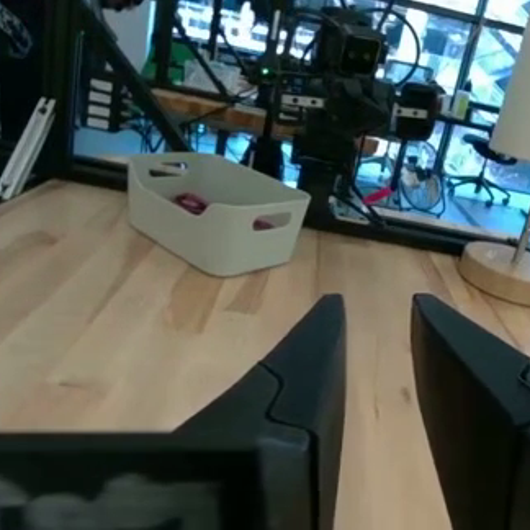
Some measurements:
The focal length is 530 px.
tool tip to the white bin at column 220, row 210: 0.43 m.
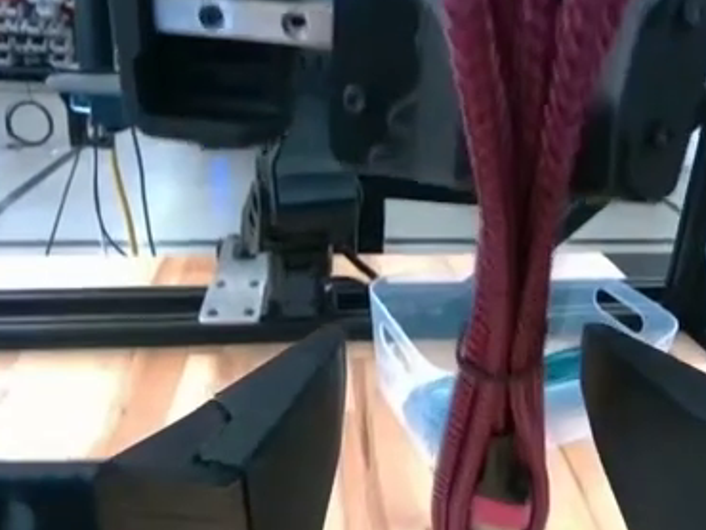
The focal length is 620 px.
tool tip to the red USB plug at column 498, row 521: 0.03 m.
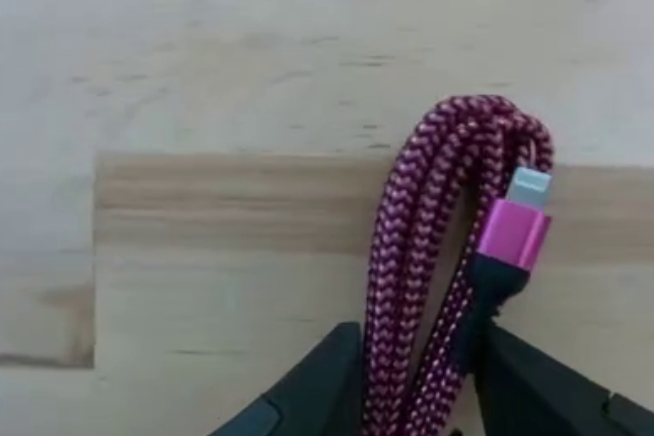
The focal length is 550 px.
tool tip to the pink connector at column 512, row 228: 0.03 m.
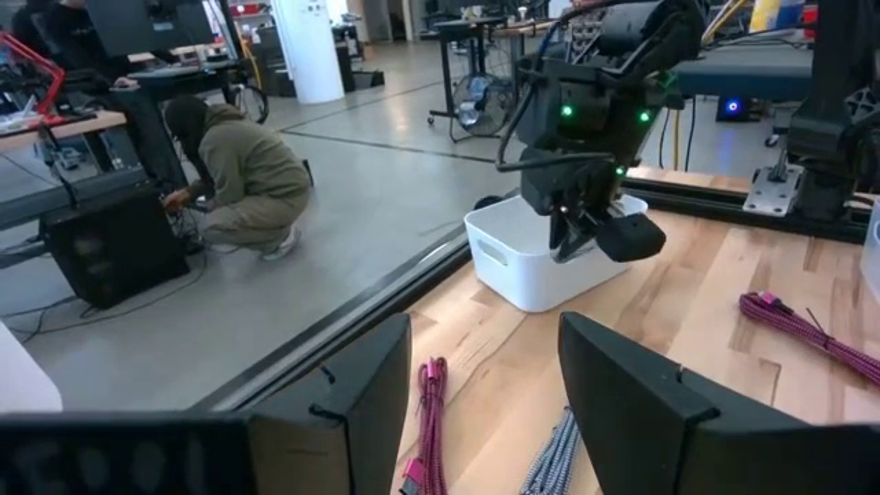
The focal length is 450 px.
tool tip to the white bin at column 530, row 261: 0.36 m.
